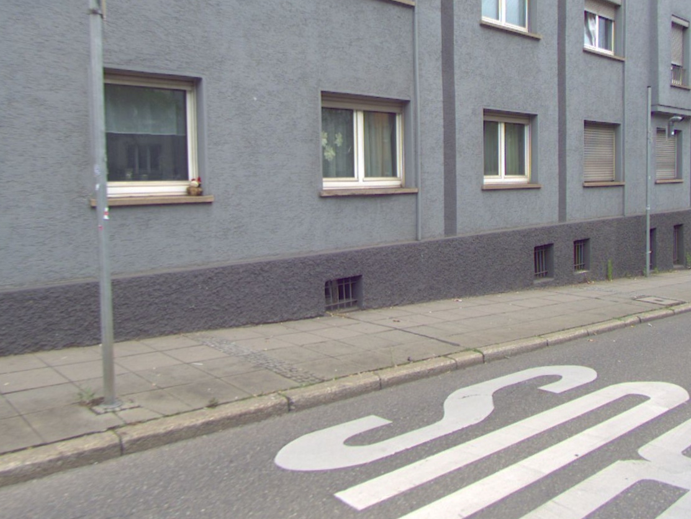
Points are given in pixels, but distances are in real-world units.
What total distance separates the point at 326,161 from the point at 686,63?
1233 cm

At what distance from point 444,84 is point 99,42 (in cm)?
657

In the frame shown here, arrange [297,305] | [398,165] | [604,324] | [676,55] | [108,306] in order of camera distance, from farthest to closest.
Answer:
[676,55] > [398,165] > [604,324] > [297,305] > [108,306]

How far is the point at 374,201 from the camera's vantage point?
8.57 meters

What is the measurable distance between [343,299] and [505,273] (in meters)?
3.69

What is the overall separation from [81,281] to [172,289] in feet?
3.18

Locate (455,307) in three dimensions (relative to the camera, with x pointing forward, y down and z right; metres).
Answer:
(8.81, 0.63, 1.51)

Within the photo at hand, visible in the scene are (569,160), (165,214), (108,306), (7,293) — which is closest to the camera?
(7,293)

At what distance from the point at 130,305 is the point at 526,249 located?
7.54 m

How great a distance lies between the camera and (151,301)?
623cm

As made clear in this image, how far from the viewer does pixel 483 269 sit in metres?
10.4

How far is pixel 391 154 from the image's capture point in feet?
30.3

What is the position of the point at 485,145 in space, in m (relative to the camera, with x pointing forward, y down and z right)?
(10.35, -1.83, 2.31)

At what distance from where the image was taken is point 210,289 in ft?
22.0

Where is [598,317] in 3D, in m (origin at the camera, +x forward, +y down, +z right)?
(8.71, 0.75, 3.40)

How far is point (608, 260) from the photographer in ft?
44.5

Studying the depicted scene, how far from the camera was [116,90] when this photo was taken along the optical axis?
20.7 ft

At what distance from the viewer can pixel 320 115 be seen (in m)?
8.25

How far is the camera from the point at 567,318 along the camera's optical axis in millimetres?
8500

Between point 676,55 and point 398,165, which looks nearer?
point 398,165

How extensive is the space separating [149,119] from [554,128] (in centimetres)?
817

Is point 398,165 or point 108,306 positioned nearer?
point 108,306

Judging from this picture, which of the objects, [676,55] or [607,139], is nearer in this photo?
[607,139]
